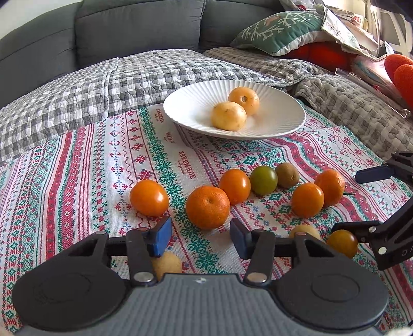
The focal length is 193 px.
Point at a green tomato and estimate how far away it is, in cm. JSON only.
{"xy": [263, 180], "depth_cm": 18.3}
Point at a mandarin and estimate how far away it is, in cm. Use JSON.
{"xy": [208, 207], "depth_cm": 15.0}
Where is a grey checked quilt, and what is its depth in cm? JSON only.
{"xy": [90, 85], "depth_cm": 31.5}
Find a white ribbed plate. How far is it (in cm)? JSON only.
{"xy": [284, 121], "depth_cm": 25.3}
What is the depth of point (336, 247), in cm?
12.4
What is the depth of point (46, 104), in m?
0.286
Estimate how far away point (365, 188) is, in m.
0.182
